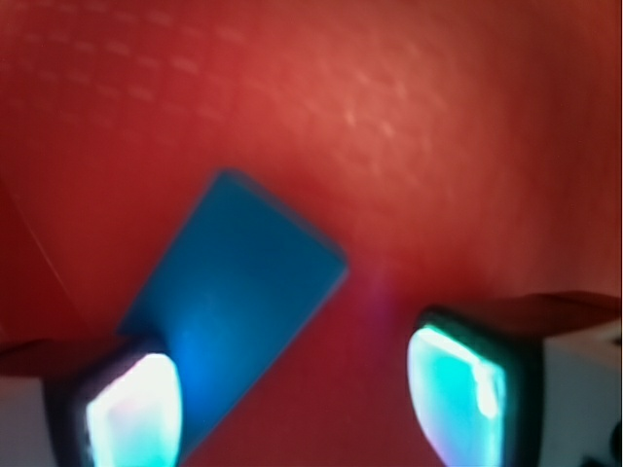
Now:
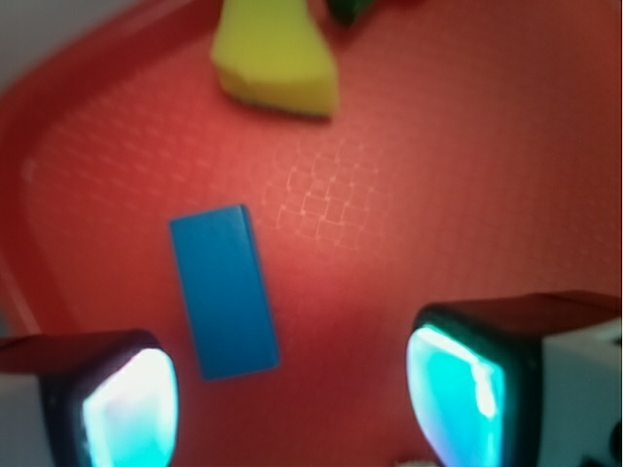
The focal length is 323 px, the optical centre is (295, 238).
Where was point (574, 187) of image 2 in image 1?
out of view
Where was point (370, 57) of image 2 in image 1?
out of view
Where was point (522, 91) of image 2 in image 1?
out of view
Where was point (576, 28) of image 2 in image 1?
out of view
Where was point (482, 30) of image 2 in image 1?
out of view
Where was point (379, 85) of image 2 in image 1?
out of view
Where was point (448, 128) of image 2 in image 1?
out of view
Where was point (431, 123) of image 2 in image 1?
out of view
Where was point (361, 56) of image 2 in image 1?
out of view
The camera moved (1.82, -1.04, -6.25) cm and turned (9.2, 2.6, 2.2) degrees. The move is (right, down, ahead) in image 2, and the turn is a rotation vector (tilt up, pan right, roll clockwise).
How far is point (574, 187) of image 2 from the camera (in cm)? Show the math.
In image 1: out of view, so can't triangulate
Estimated depth ≈ 13.5 cm
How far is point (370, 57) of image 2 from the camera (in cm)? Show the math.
In image 1: out of view, so can't triangulate
Estimated depth ≈ 13.1 cm
